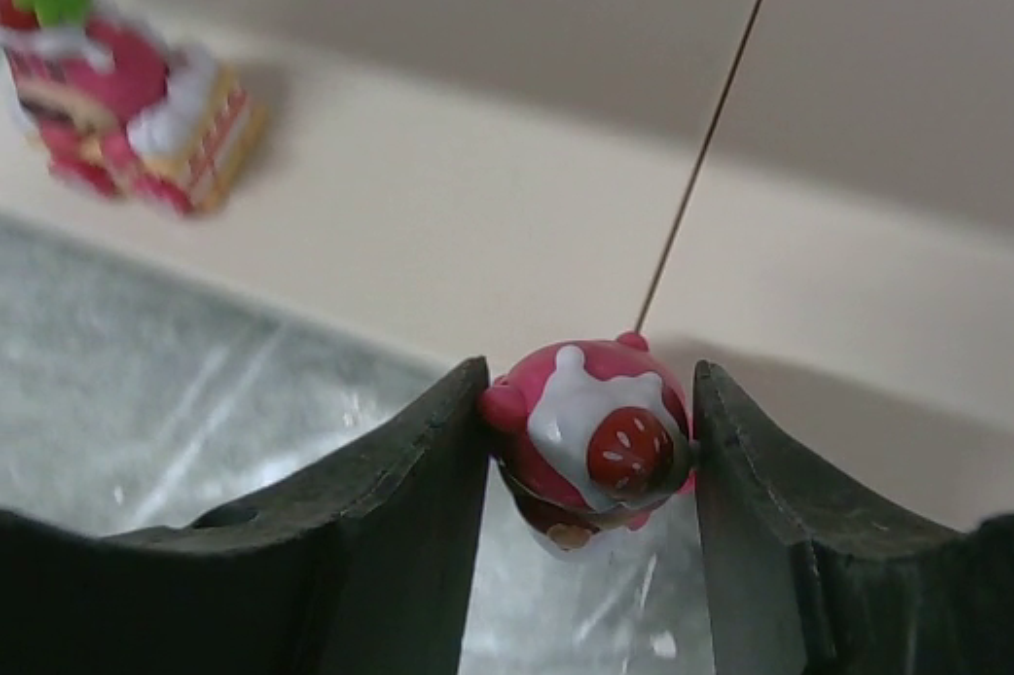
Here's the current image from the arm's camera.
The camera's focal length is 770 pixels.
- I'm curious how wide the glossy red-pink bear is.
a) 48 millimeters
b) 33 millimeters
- b)
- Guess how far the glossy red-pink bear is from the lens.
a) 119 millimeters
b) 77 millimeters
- a)
